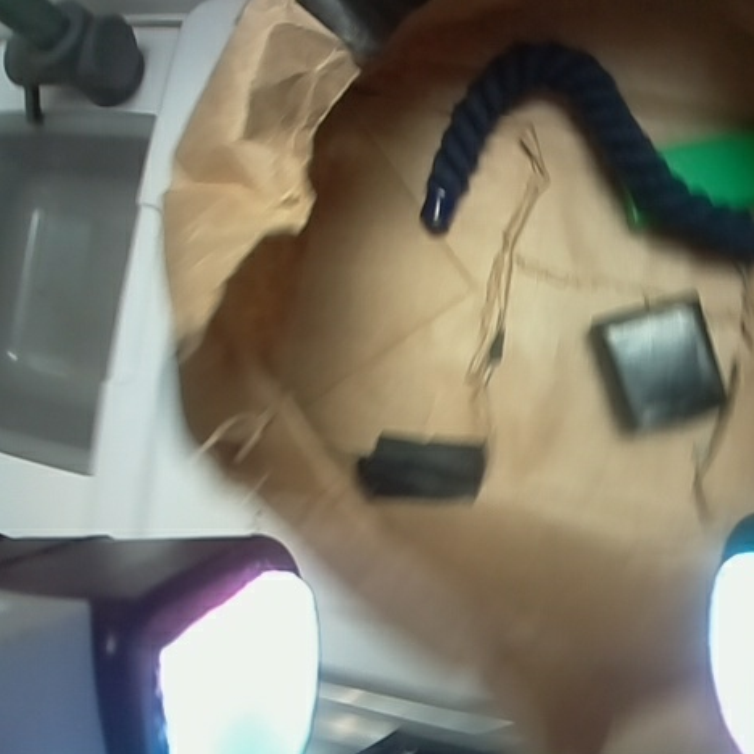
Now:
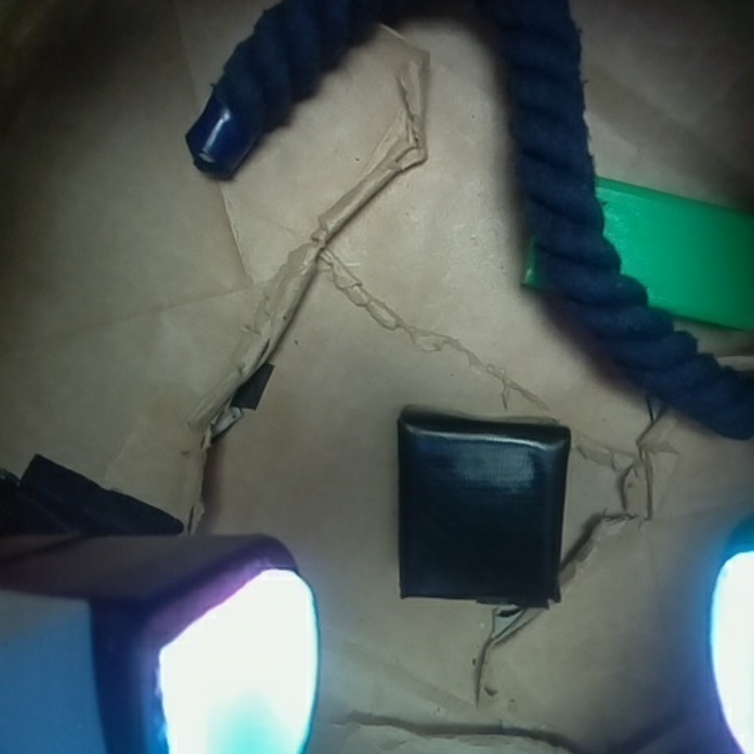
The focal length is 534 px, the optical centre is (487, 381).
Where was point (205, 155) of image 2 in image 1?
[436, 219]
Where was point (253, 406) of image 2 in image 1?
[500, 357]
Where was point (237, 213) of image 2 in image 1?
[457, 249]
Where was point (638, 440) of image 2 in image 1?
[742, 296]
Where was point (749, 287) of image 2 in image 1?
out of view
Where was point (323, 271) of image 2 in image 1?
[514, 265]
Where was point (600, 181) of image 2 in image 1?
[655, 146]
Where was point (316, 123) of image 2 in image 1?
[482, 184]
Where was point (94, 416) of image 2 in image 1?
[410, 396]
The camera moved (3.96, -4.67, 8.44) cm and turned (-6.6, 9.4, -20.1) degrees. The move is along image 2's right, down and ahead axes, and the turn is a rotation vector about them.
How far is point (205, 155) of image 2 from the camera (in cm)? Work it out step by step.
Same point in image 1: (436, 219)
Lens distortion: too large to triangulate
Depth by eye ≈ 12.2 cm
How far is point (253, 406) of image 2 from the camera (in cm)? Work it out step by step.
Same point in image 1: (500, 357)
Lens distortion: small
With the camera's turn undone = (500, 357) rotated by (6.6, -9.4, 20.1) degrees = (432, 286)
Shift in x = 432 − 253 = 179 px
Pixels from centre = 432 − 487 = -55 px
Depth = (focal length × move right − pixels from centre × move ahead) ÷ shift = (534 × 3.96 − (-55) × 8.44) ÷ 179 = (2114.64 − (-464.2)) ÷ 179 = 2578.84 ÷ 179 = 14.4 cm
